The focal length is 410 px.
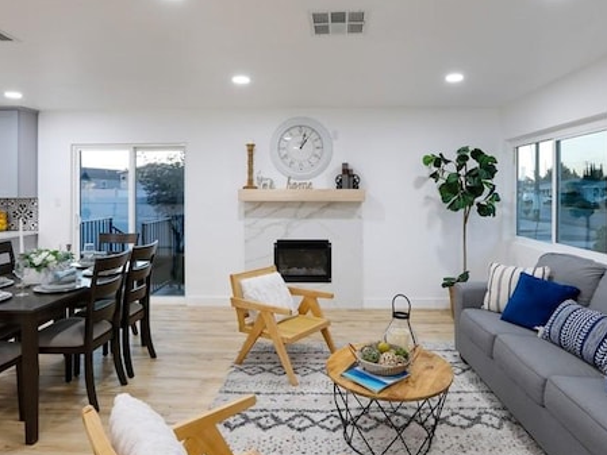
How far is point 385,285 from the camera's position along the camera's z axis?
526 cm

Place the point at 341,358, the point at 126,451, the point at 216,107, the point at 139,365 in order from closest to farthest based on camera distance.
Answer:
the point at 126,451 → the point at 341,358 → the point at 139,365 → the point at 216,107

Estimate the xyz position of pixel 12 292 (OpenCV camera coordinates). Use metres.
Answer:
(-2.01, 0.45, 2.99)

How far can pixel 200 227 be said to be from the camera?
5.38 m

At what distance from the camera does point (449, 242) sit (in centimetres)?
517

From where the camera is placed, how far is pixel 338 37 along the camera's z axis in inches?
110

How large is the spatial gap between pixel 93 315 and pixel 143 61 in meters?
2.03

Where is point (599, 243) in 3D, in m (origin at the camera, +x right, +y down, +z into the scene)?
(2.58, 0.14, 3.51)

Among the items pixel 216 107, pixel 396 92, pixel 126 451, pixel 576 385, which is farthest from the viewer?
pixel 216 107

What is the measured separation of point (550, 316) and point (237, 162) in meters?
3.83

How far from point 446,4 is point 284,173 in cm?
319

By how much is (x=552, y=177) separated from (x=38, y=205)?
6.24 meters

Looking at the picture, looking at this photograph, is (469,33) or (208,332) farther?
(208,332)

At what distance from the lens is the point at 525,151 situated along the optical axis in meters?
4.81

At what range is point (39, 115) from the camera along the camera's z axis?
5.51m

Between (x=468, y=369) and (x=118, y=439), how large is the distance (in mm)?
2873

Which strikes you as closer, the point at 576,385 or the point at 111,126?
the point at 576,385

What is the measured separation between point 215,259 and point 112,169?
183 cm

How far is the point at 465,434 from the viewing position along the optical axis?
249cm

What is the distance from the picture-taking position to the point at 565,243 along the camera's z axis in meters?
4.04

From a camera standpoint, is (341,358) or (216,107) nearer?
(341,358)

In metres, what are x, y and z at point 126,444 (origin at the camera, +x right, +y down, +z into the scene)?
(-0.52, 0.64, 1.27)

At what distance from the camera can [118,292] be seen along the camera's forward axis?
10.8ft
